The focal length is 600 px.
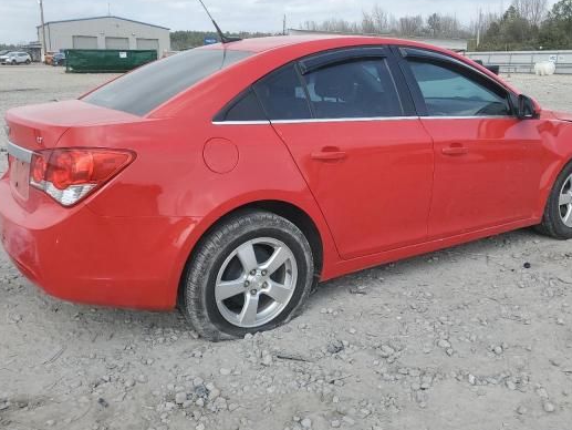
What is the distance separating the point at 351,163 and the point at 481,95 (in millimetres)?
1349

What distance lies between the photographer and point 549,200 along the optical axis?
4612 mm

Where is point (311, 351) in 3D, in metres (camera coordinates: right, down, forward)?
(0.14, 0.72, 3.19)

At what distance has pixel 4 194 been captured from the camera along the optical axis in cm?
340

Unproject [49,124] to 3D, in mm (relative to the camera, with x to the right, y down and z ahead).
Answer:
(-1162, -444, 2989)

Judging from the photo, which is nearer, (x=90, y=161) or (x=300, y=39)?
(x=90, y=161)

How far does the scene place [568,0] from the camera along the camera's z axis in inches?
2891

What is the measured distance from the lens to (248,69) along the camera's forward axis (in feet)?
10.7

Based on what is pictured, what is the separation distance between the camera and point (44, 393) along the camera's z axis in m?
2.84

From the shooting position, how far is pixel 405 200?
3705mm

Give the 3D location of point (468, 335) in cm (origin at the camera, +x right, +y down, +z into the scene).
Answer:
(102, 67, 333)

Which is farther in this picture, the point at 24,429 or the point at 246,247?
the point at 246,247

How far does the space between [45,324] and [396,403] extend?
2.03 m

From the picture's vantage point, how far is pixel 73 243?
2.85 m

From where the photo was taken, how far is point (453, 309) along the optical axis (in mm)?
3642

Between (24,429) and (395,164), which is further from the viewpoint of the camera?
(395,164)

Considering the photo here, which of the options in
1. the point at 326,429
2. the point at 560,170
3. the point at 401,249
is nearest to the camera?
the point at 326,429

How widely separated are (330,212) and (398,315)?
2.50ft

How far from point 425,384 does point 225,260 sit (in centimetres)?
116

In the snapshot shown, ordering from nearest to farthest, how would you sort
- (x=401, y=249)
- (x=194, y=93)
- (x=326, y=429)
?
(x=326, y=429), (x=194, y=93), (x=401, y=249)

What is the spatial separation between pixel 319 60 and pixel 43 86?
24168 mm

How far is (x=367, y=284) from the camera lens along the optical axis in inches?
159

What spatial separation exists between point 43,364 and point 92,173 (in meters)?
1.03
